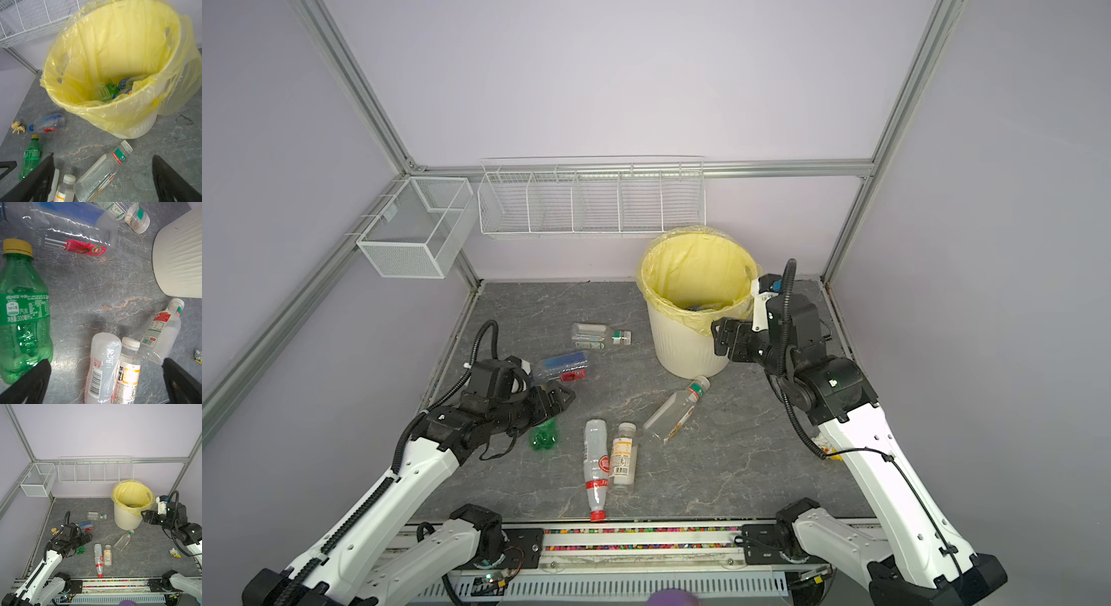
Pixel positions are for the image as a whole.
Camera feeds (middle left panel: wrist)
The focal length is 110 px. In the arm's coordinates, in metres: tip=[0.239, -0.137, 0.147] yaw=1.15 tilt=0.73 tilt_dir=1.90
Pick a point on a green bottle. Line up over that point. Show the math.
Green bottle: pixel (21, 314)
Where the gripper would land: (61, 332)
Error right in the picture ≈ -0.057 m
Error up in the picture ≈ 0.038 m
Picture right, in the arm's axes = (cos(yaw), sin(yaw)) = (cos(1.15), sin(1.15)) = (0.408, 0.913)
Picture up, in the arm's axes = (-sin(yaw), cos(yaw)) = (-0.913, 0.408)
Move = error right × picture right + error up × picture up = -0.057 × (0.408, 0.913) + 0.038 × (-0.913, 0.408) = (-0.058, -0.037) m
Goal = tip + move = (0.239, -0.137) + (-0.058, -0.037) = (0.181, -0.174) m
Distance to move = √((-0.058)² + (-0.037)²) = 0.069 m
Lined up before moving (within 0.02 m)? 0.069 ≥ 0.02, so no
